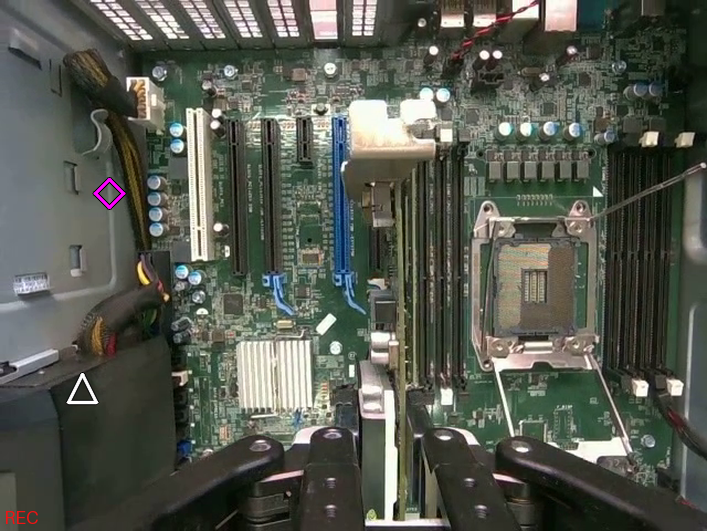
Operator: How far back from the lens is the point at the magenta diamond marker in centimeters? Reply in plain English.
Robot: In camera coordinates, the point at the magenta diamond marker has a depth of 23.1 centimeters.
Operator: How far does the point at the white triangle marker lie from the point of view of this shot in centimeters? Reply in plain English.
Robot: From where the picture was taken, the point at the white triangle marker is about 16.6 centimeters away.
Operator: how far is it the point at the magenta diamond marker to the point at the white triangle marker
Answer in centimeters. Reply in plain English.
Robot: The point at the white triangle marker lies at a distance from the point at the magenta diamond marker of about 11.1 centimeters.
